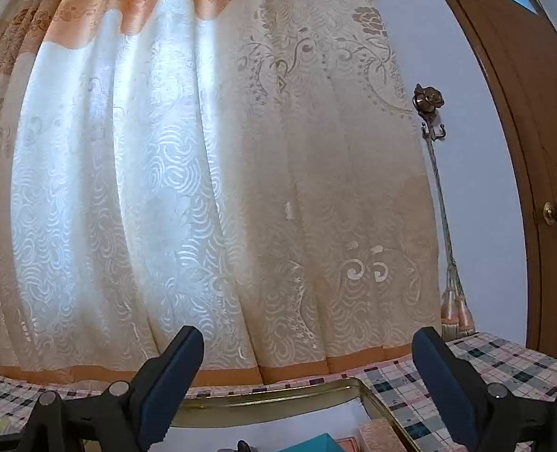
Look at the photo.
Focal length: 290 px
> From this vantage point, how far off is the point at (478, 355)? I need it in centimetres.
Roughly 31.6cm.
> Estimate how far from the lens the point at (144, 82) is. I need it in centimetres.
Roughly 38.6cm.
> How far is the point at (534, 142) from where the picture was taken? I need it in centimetres.
Roughly 51.2cm.
> What depth does the camera see the point at (319, 402) at? I need it in centimetres.
Roughly 26.8cm.
> The point at (464, 275) — depth? I need it in centimetres.
Roughly 46.0cm.
> Along the viewing direction, how far away is the point at (386, 27)? I need it in centimetres.
Roughly 51.0cm.
